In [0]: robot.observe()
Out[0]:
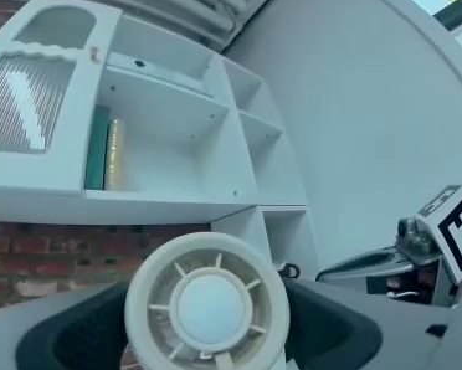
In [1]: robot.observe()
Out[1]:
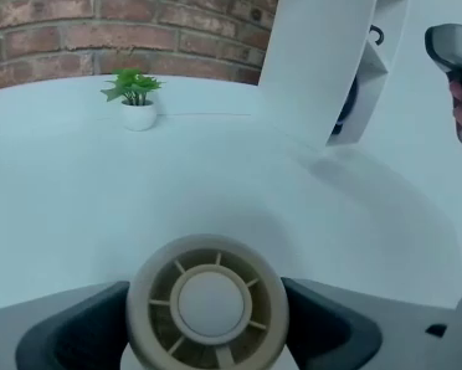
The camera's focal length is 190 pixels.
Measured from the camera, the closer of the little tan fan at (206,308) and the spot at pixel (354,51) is the little tan fan at (206,308).
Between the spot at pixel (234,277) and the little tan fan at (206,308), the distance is 1.9 centimetres.
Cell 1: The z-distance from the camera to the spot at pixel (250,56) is 53.0 centimetres.
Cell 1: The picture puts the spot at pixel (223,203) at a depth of 20.9 centimetres.
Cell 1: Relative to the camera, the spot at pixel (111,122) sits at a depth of 29.7 centimetres.
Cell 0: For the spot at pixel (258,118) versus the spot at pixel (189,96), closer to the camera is the spot at pixel (189,96).
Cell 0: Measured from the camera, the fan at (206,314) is 6.0 centimetres away.
